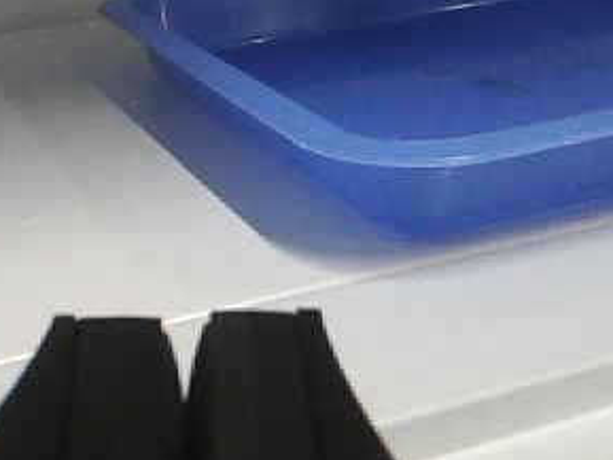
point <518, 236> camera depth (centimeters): 28.4
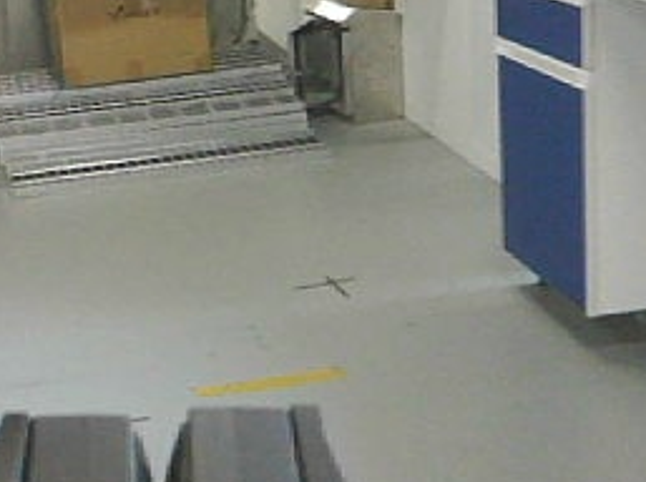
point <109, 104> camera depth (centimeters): 386.1
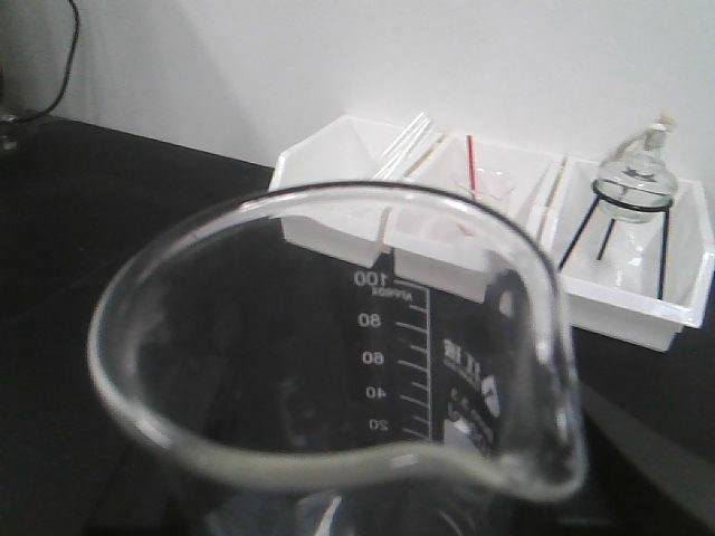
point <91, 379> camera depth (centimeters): 49.0
